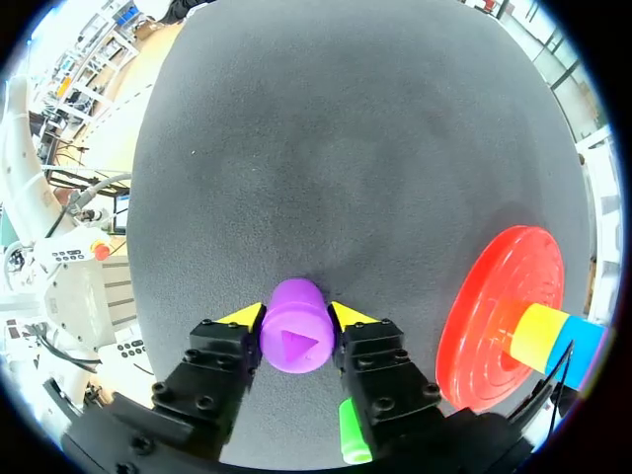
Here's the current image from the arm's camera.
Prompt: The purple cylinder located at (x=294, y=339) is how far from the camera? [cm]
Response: I'd say 6.9 centimeters.

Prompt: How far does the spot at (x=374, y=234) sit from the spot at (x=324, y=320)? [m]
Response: That's roughly 0.065 meters.

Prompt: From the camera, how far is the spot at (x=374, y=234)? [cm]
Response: The depth is 12.0 centimeters.

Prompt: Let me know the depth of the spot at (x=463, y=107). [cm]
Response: The spot at (x=463, y=107) sits about 11.3 centimeters away.

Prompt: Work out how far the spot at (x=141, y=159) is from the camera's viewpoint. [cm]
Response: That's 15.5 centimeters.

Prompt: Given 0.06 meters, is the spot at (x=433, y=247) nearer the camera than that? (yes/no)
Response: No

